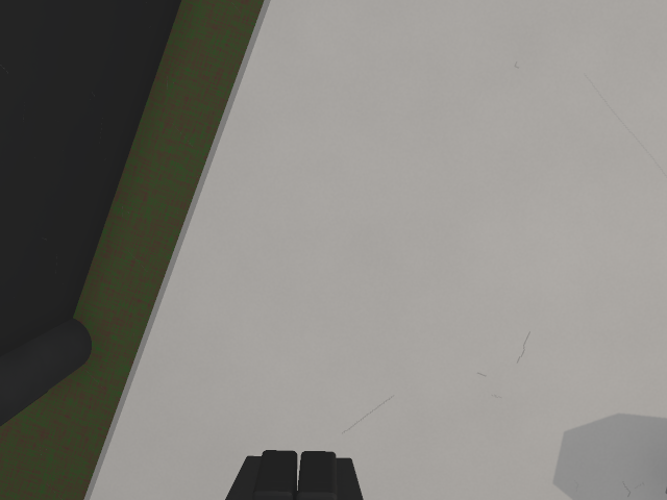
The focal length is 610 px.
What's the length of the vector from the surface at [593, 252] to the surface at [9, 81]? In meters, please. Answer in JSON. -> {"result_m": 0.56}
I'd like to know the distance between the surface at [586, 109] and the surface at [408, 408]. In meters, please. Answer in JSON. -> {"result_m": 0.09}
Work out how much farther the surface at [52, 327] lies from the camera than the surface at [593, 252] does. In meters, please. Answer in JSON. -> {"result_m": 0.73}
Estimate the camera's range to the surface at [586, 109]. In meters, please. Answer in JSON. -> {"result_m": 0.16}
